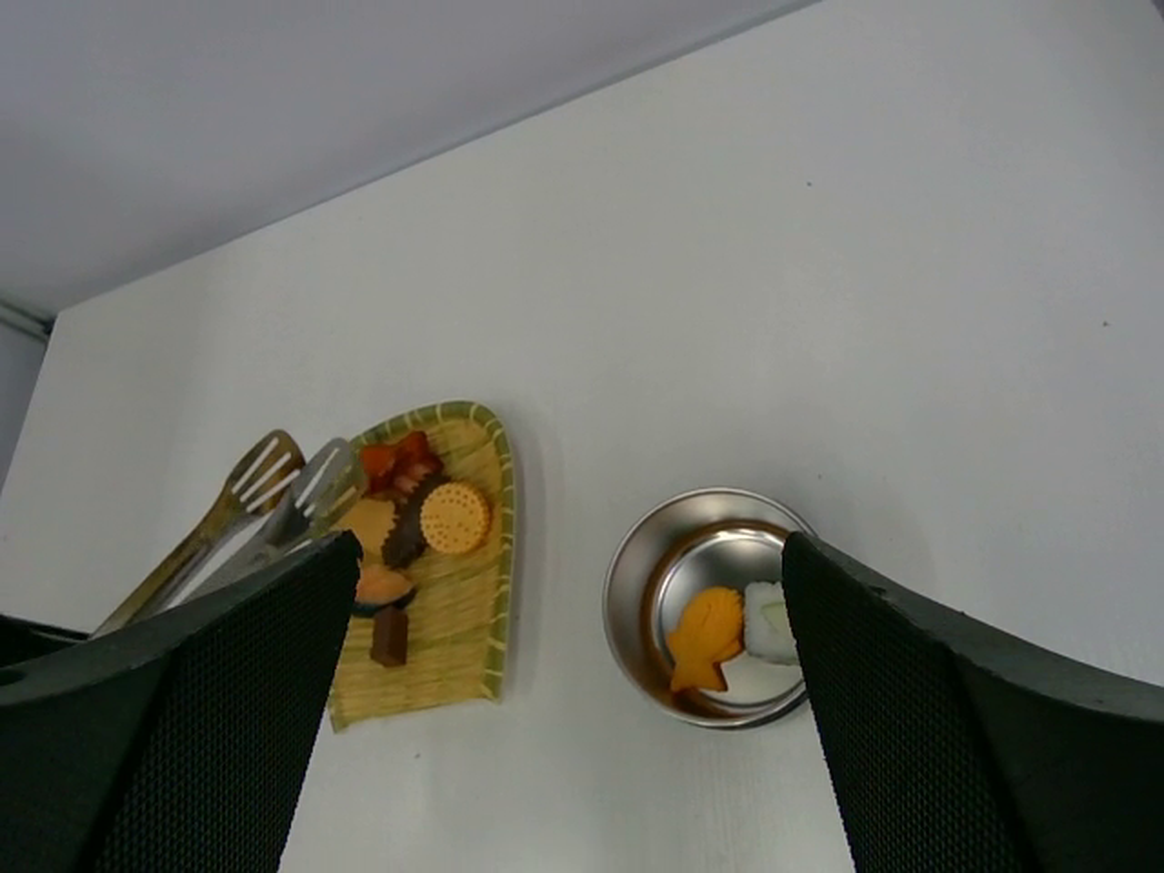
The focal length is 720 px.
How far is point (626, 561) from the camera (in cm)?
39.3
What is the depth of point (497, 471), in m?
0.482
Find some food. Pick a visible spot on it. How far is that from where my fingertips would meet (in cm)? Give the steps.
Where the fingertips would meet: at (563, 539), depth ≈ 14.9 cm
Food: at (704, 641), depth ≈ 38.5 cm
Forward = object depth - fingertip depth = 38.5 - 14.9 = 23.6 cm
Right of the fingertips ≈ 7.0 cm
Down from the fingertips ≈ 8.7 cm
Straight-line distance = √(forward² + right² + down²) = √(23.6² + 7.0² + 8.7²) = 26.1 cm
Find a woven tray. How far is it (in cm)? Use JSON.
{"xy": [459, 613], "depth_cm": 46.2}
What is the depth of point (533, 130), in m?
0.644
